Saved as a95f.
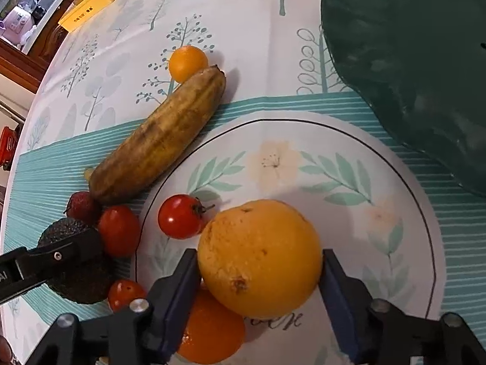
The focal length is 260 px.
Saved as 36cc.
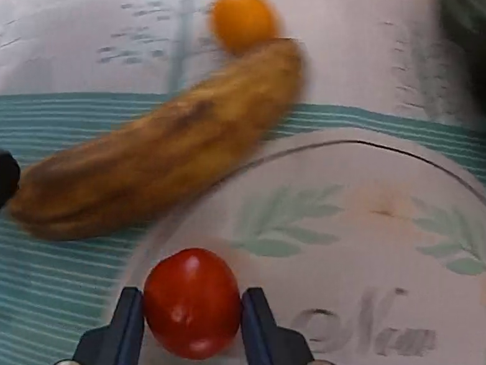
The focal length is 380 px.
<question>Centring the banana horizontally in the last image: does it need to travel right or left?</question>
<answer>Right</answer>
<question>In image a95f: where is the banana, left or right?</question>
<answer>Left</answer>
